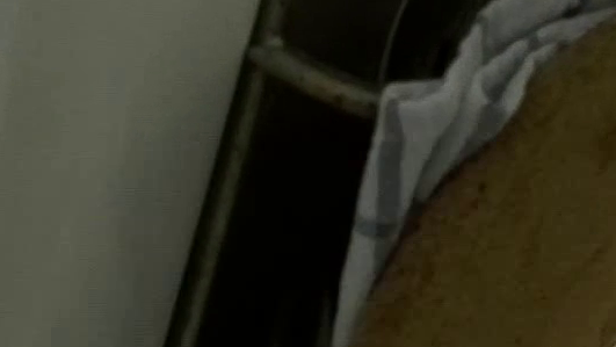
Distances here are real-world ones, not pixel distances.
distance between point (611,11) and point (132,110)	11.0 cm.
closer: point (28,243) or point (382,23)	Point (28,243).
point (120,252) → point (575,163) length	10.6 cm.
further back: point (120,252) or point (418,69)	Point (418,69).
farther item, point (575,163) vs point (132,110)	Point (575,163).
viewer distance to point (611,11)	19.5 cm.
